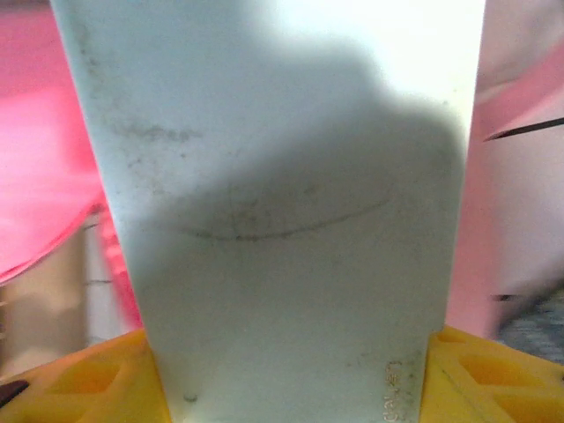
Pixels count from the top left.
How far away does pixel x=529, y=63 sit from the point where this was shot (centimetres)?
About 20.3 cm
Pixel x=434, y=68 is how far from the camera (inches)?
About 2.1 in
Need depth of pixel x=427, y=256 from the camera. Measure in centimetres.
About 6.4 cm
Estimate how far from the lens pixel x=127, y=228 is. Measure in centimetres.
About 6.0 cm
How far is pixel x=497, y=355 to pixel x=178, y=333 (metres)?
About 0.065 m
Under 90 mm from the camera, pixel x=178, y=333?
Yep
